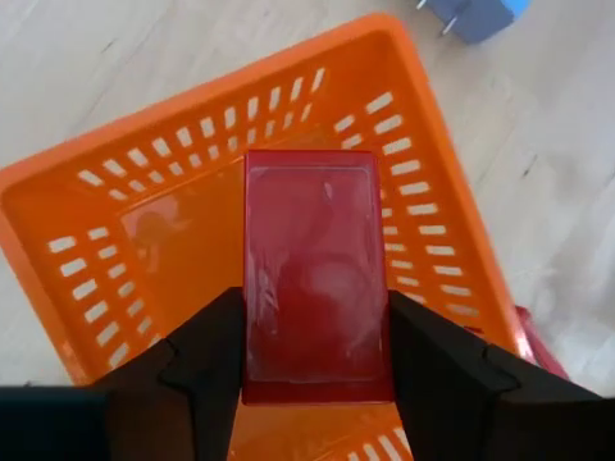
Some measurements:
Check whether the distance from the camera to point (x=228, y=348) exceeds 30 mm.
yes
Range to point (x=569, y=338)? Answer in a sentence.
The depth is 196 mm.
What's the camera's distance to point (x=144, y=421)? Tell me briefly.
About 42 mm from the camera.
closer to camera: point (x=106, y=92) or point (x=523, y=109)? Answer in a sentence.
Point (x=106, y=92) is closest.
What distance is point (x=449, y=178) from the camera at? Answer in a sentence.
That's 113 mm.
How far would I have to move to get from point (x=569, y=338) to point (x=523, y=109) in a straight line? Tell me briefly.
Roughly 105 mm in a straight line.
